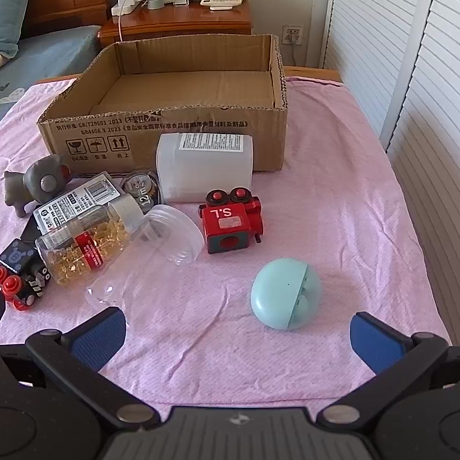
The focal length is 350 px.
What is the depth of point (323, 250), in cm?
30.1
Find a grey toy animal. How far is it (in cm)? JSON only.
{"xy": [46, 179], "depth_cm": 30.4}
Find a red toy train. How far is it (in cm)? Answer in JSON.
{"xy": [231, 217], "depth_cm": 28.8}
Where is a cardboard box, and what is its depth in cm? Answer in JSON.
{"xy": [139, 90], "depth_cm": 46.6}
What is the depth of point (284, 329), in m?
0.245
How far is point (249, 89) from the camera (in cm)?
45.8
